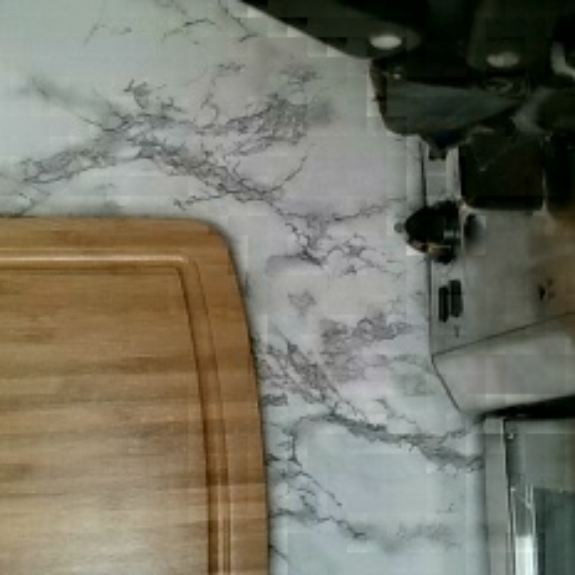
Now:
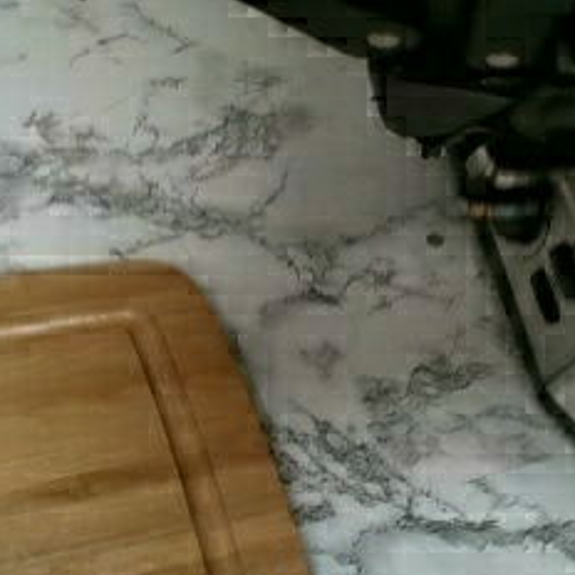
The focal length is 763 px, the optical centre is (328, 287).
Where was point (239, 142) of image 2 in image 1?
[275, 126]
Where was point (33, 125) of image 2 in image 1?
[131, 91]
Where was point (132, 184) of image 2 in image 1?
[195, 150]
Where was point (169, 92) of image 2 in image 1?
[231, 76]
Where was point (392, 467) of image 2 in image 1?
[330, 381]
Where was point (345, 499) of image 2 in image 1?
[296, 396]
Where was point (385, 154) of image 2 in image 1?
[378, 152]
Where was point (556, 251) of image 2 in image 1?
[451, 282]
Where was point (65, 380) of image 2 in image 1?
[135, 297]
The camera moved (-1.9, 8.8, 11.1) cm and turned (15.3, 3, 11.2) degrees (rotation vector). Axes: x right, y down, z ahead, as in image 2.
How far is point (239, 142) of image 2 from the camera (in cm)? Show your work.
Same point in image 1: (275, 126)
Lens distortion: small
Corrected for the turn = (275, 126) rotated by (-15.3, -3, -11.2) degrees = (226, 348)
Disparity in y = 348 − 142 = 206 px
Pixels from centre = 348 − 287 = 61 px
Depth = (focal length × move down − pixels from centre × move ahead) ÷ disparity = (763 × 8.8 − 61 × 11.1) ÷ 206 = (6714.4 − 677.1) ÷ 206 = 6037.3 ÷ 206 = 29.3 cm
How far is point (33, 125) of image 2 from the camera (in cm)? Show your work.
Same point in image 1: (131, 91)
Lens distortion: small
Corrected for the turn = (131, 91) rotated by (-15.3, -3, -11.2) degrees = (79, 341)
Disparity in y = 341 − 125 = 216 px
Pixels from centre = 341 − 287 = 54 px
Depth = (focal length × move down − pixels from centre × move ahead) ÷ disparity = (763 × 8.8 − 54 × 11.1) ÷ 216 = (6714.4 − 599.4) ÷ 216 = 6115 ÷ 216 = 28.3 cm
